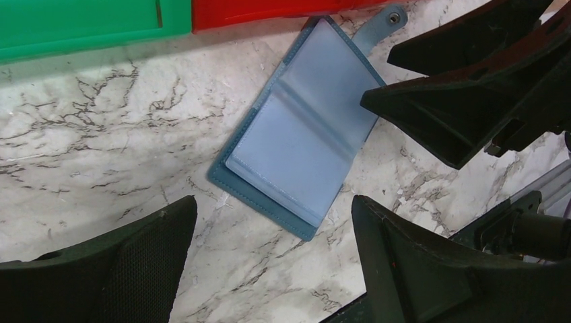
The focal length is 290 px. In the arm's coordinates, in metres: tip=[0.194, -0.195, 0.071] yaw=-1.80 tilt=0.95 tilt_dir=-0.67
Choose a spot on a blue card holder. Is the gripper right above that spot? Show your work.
Blue card holder: at (280, 167)
Going straight down, the gripper lands at: (232, 188)
Gap right in the picture ≈ 0.036 m
Gap up in the picture ≈ 0.014 m
Picture right, in the arm's axes = (cos(yaw), sin(yaw)) = (cos(-1.80), sin(-1.80)) = (-0.227, -0.974)
Picture up, in the arm's axes = (-sin(yaw), cos(yaw)) = (0.974, -0.227)
Move = gap right × picture right + gap up × picture up = 0.036 × (-0.227, -0.974) + 0.014 × (0.974, -0.227) = (0.005, -0.038) m
Goal = tip + move = (0.194, -0.195) + (0.005, -0.038) = (0.199, -0.233) m
Length of the move = √(0.005² + (-0.038)²) = 0.038 m
Lined up (within 0.02 m)? 0.038 ≥ 0.02, so no
